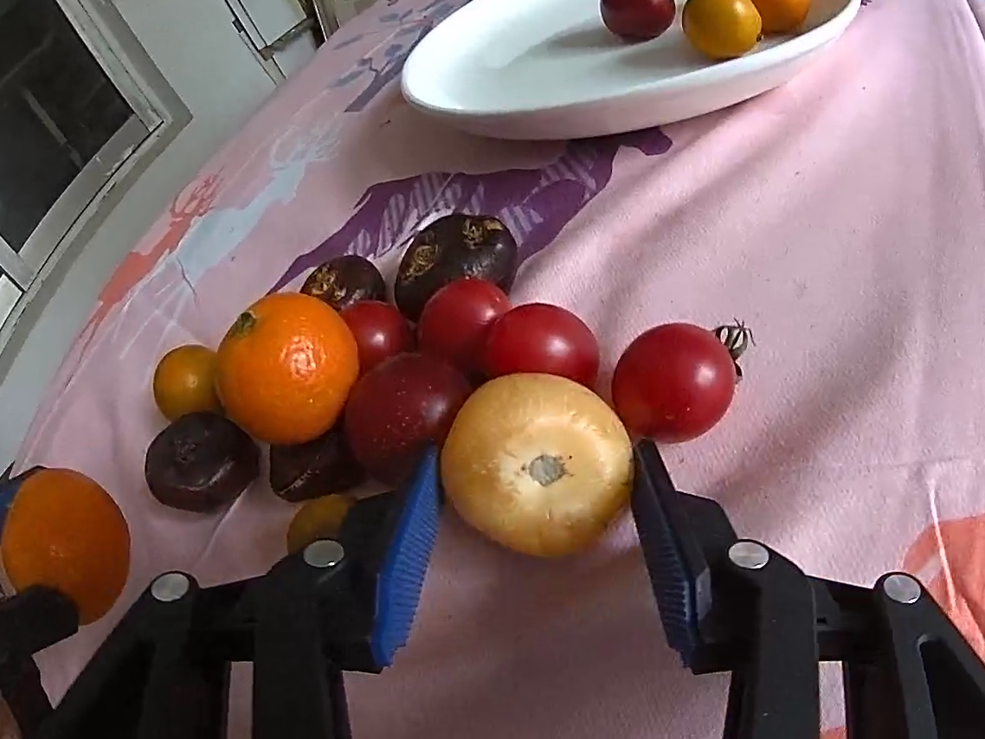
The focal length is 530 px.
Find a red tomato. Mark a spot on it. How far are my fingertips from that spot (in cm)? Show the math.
Where the fingertips would meet: at (543, 465), depth ≈ 12.9 cm
Red tomato: at (676, 379), depth ≈ 11.9 cm
Ahead = object depth - fingertip depth = 11.9 - 12.9 = -1.0 cm
Right of the fingertips ≈ 3.0 cm
Down from the fingertips ≈ -2.3 cm
Straight-line distance = sqrt(ahead^2 + right^2 + down^2) = sqrt((-1.0)^2 + 3.0^2 + (-2.3)^2) = 3.9 cm
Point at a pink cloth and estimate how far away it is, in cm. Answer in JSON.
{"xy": [960, 234], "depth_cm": 13.0}
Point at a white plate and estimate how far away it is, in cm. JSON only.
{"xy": [523, 62], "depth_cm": 29.6}
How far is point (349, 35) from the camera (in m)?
0.555
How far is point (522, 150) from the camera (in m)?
0.243
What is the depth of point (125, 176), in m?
1.007
